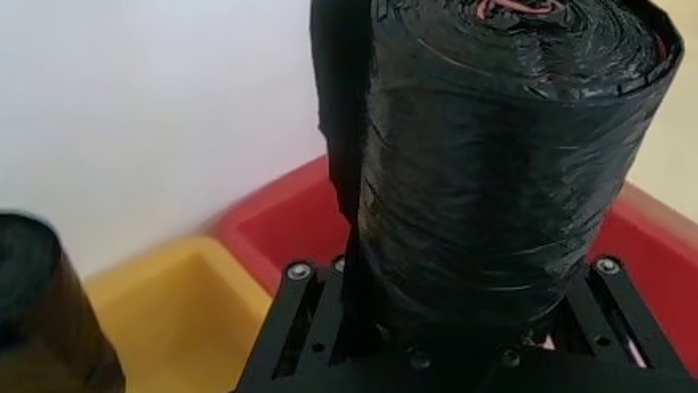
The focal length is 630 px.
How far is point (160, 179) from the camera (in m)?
0.27
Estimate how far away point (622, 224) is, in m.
0.35
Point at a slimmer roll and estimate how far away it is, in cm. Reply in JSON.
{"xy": [523, 71], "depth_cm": 8.9}
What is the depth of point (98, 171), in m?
0.24
